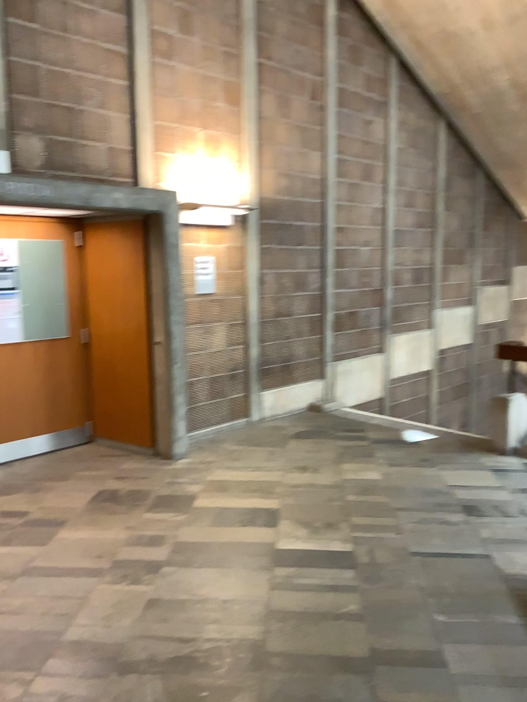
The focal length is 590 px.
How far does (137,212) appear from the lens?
465 centimetres

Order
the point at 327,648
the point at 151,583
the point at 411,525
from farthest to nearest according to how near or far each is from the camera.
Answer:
1. the point at 411,525
2. the point at 151,583
3. the point at 327,648

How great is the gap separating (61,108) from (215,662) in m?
3.84

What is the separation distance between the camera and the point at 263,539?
11.6 feet

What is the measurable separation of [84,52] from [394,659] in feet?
14.7

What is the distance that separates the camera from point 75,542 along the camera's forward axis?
355cm

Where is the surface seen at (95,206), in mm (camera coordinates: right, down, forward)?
(-1221, -1050, 4297)

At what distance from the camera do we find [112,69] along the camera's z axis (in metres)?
4.64

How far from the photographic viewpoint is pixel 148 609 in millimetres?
2839

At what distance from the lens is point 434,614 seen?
2.77m

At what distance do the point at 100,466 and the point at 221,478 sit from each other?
1.06 meters

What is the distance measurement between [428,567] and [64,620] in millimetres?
1859

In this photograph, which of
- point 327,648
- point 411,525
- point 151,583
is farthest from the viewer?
point 411,525

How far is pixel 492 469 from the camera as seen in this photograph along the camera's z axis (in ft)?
15.3

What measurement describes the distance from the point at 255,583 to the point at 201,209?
311 centimetres

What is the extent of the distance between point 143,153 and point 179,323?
4.73 ft

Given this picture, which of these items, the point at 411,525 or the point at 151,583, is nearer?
the point at 151,583

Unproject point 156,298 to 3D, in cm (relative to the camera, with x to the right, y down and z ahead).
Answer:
(-88, -43, 492)

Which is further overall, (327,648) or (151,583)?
(151,583)

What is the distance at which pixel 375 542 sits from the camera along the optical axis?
3486 mm

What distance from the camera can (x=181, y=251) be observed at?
4.94 m

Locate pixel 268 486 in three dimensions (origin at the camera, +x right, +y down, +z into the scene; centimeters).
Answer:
(4, 99, 437)
